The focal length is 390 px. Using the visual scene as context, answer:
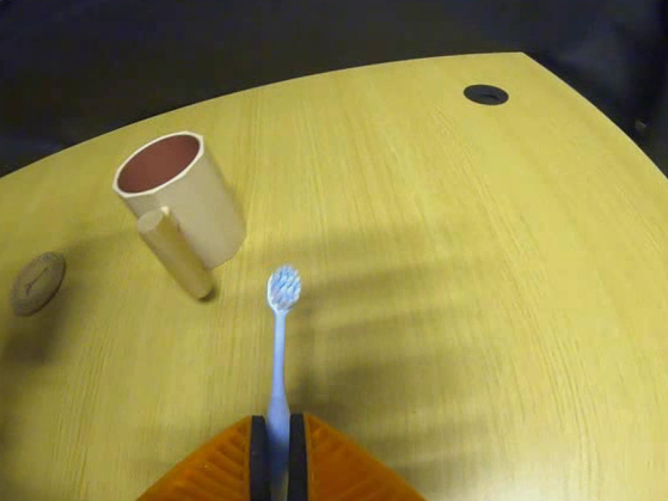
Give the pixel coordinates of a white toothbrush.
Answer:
(282, 337)

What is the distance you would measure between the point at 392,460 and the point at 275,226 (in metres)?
0.238

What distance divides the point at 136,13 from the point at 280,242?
372 millimetres

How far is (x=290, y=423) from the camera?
13.0cm

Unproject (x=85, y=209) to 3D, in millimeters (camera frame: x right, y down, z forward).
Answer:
(-319, -61, 420)

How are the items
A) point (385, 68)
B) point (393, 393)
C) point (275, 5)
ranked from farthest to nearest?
1. point (385, 68)
2. point (275, 5)
3. point (393, 393)

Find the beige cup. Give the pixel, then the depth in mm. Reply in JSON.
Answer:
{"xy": [179, 199], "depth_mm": 254}

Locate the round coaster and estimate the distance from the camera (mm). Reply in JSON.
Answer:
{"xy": [37, 282], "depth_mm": 349}

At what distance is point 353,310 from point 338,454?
0.169m

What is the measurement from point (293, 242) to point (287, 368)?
0.124 metres

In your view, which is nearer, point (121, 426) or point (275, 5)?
point (121, 426)

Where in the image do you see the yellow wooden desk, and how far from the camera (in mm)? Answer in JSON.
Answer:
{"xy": [521, 315], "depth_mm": 252}

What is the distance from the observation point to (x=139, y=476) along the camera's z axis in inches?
8.15

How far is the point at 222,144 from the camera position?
445mm

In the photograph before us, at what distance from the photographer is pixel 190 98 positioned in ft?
1.660

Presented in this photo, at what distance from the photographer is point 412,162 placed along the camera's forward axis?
0.366 m

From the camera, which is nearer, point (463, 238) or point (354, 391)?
point (354, 391)

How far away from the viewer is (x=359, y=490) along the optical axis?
89 mm

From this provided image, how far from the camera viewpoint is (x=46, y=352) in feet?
0.940

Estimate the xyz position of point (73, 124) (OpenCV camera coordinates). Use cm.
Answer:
(-41.6, -23.9, 49.1)

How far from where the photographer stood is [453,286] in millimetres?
276
